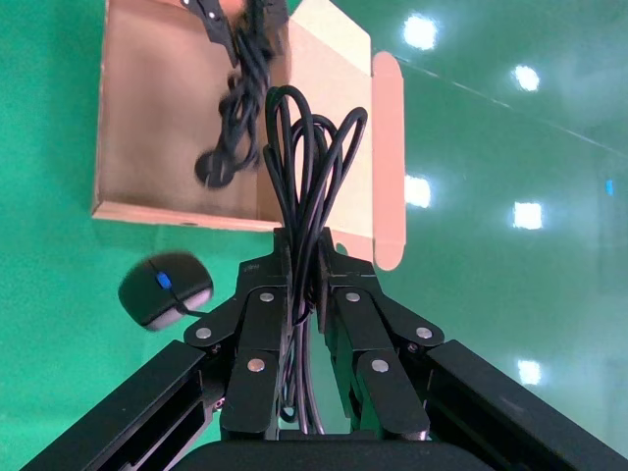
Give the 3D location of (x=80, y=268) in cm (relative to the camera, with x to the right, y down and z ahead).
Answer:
(-20.7, 2.9, 36.2)

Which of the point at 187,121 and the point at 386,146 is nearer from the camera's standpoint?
the point at 187,121

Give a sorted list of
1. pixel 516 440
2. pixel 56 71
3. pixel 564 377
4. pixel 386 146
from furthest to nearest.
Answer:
pixel 564 377 > pixel 386 146 > pixel 56 71 > pixel 516 440

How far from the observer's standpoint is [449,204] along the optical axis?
2.122ft

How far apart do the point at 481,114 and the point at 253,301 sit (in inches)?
27.42

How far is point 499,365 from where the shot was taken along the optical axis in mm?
675

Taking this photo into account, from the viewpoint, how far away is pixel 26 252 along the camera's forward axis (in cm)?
33.9

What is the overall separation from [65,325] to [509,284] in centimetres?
63.6

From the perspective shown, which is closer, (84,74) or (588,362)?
(84,74)

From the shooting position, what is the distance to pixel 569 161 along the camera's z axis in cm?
85.5

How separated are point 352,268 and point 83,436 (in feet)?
0.274

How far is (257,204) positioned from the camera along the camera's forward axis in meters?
0.465

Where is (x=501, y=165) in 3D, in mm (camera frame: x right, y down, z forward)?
(306, -115, 730)

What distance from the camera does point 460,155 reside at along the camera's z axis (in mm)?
672

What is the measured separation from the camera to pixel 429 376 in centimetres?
9.9

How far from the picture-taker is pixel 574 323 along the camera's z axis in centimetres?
80.7

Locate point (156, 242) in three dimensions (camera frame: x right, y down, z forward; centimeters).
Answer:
(-15.2, 0.7, 40.2)

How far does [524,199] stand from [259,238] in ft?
1.675

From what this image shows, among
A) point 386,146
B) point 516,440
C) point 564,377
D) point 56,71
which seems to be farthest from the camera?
point 564,377

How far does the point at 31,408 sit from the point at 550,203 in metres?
0.832

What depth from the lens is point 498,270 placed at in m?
0.697

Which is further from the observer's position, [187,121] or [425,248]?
[425,248]

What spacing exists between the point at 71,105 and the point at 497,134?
2.092ft
